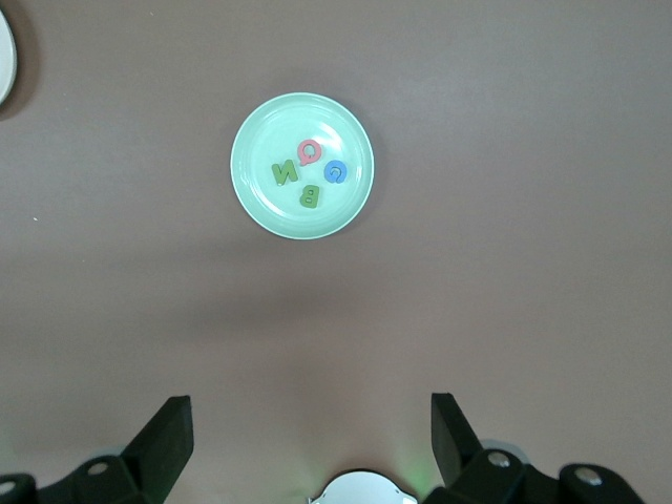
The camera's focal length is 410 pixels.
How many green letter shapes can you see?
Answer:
There are two green letter shapes.
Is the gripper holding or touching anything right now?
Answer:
Nothing that can be seen
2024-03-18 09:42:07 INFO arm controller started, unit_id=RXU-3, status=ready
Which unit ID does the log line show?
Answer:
RXU-3
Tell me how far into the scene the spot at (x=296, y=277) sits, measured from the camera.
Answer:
62 centimetres
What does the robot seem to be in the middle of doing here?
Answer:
Possibly sorting or placing toy letters
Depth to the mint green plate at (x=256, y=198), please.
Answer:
58 centimetres
